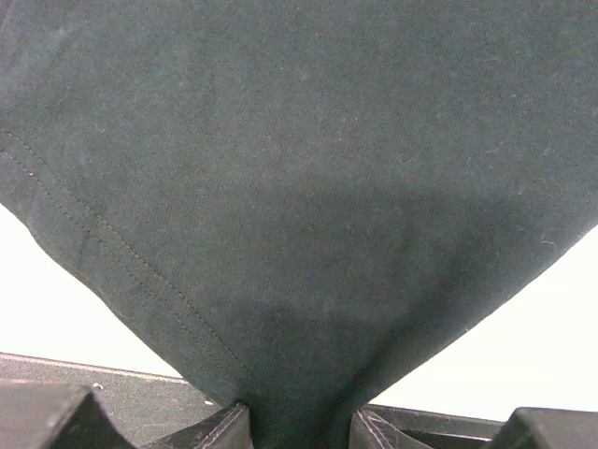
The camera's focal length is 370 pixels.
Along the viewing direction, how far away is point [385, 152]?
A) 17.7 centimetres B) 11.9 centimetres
B
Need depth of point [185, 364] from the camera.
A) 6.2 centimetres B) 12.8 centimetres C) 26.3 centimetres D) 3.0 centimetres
B
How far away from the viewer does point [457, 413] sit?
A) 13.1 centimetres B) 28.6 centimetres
A
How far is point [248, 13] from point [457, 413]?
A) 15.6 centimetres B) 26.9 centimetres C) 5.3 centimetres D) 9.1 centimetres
A
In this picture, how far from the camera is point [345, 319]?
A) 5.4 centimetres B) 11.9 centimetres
B
